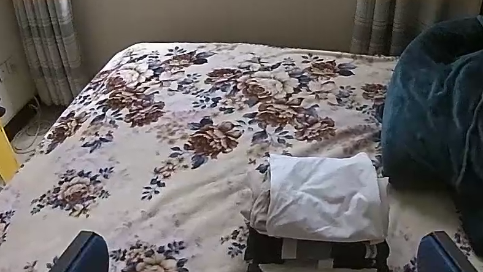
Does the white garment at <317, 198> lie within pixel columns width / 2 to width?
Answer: yes
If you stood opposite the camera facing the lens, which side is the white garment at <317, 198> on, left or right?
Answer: left
